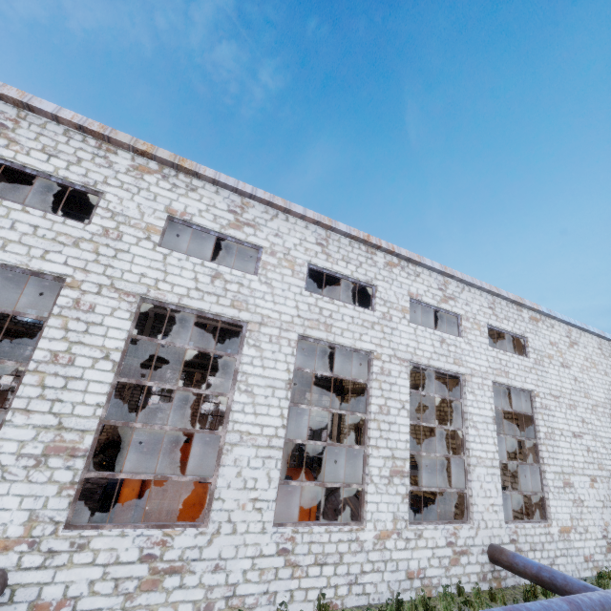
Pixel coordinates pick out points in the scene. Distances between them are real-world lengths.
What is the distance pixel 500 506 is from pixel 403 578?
4935 mm

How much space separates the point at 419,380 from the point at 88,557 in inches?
767

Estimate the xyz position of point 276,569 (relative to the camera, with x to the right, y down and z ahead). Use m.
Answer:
(-0.72, 6.53, 7.55)

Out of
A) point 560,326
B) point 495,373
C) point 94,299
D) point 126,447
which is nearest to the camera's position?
point 94,299

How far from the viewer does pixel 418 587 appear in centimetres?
902

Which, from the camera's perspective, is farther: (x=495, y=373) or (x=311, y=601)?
(x=495, y=373)

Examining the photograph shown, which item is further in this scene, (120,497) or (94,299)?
(120,497)

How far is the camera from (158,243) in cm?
852

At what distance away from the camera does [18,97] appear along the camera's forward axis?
7.61 m

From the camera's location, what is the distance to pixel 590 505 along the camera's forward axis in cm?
1345

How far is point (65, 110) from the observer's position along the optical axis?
318 inches

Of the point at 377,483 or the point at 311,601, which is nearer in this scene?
the point at 311,601

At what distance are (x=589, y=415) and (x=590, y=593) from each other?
10538mm

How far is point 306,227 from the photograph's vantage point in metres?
10.8

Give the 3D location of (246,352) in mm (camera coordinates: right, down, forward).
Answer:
(-1667, 1341, 8672)

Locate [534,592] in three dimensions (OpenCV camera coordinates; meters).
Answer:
(7.38, 9.27, 9.87)

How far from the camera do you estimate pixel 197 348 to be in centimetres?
827

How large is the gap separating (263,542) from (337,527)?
215cm

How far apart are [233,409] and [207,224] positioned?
5387 mm

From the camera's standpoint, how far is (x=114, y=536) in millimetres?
6426

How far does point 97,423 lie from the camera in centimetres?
683

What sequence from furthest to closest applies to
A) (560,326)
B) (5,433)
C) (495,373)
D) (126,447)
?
1. (126,447)
2. (560,326)
3. (495,373)
4. (5,433)

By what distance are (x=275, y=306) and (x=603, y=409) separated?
18644 mm
